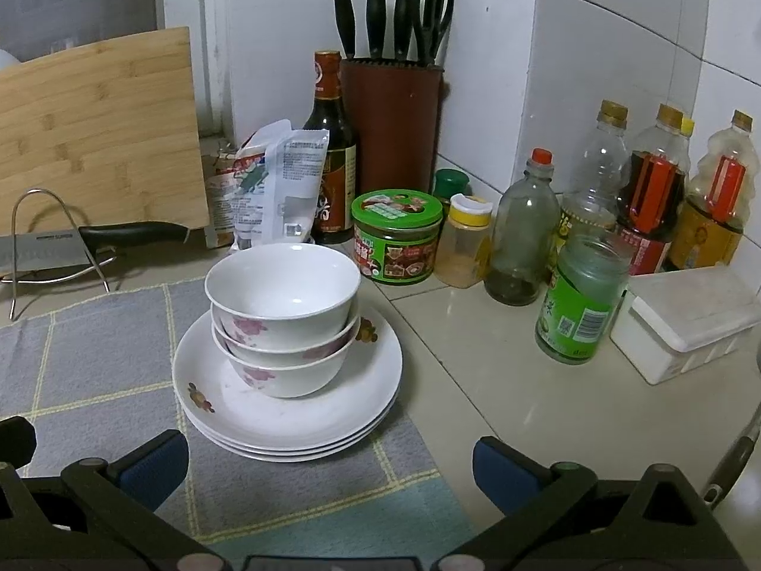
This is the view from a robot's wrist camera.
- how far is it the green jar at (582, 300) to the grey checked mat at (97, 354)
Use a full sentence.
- The green jar and the grey checked mat sit about 18.3 inches from each other.
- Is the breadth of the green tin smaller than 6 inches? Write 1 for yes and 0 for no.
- 1
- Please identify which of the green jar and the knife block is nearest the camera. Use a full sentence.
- For the green jar versus the knife block, closer to the camera is the green jar.
